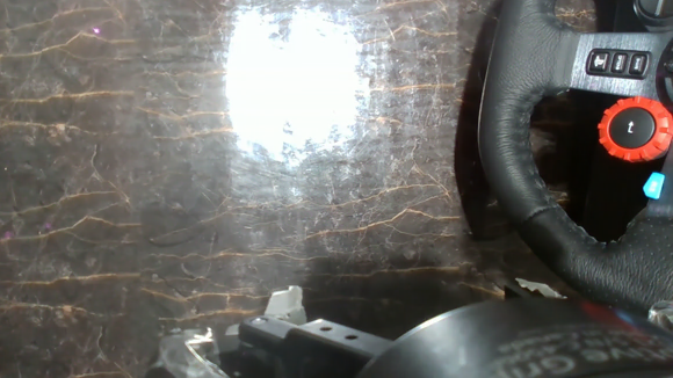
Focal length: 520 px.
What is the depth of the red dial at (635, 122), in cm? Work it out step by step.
Physical size ≈ 3.6 cm
Edge pixels: (635, 96), (635, 161)
Size in the image = 161 − 96 = 65 px
Distance = focal length × physical size ÷ size in the image = 520 × 3.6 ÷ 65 = 28.8 cm
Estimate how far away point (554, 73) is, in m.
0.318
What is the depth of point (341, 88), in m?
0.423
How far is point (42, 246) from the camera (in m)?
0.427
